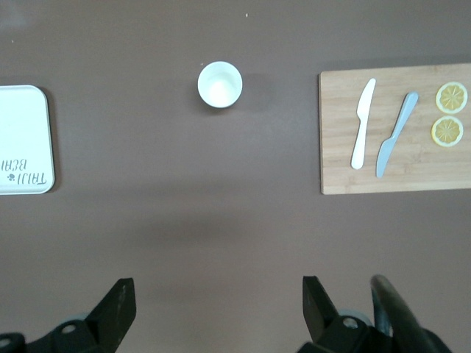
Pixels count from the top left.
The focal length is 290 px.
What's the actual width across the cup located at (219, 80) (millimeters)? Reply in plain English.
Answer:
The cup located at (219, 80) has a width of 76 millimeters.
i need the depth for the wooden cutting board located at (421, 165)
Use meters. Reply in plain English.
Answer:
From the lens, the wooden cutting board located at (421, 165) is about 0.554 meters away.
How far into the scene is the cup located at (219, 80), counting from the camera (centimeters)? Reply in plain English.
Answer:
From the viewpoint of this photo, the cup located at (219, 80) is 52.8 centimeters away.
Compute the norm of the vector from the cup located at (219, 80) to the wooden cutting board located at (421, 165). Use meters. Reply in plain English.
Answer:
The distance separating the cup located at (219, 80) and the wooden cutting board located at (421, 165) is roughly 0.424 meters.
